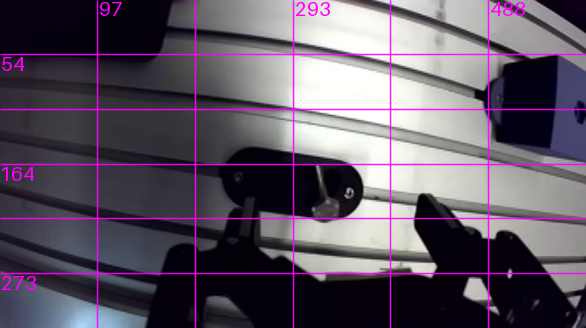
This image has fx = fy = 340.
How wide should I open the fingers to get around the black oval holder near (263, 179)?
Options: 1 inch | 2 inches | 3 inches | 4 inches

2 inches

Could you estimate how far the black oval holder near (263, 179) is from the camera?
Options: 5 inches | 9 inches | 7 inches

9 inches

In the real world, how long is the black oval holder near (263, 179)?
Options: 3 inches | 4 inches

4 inches

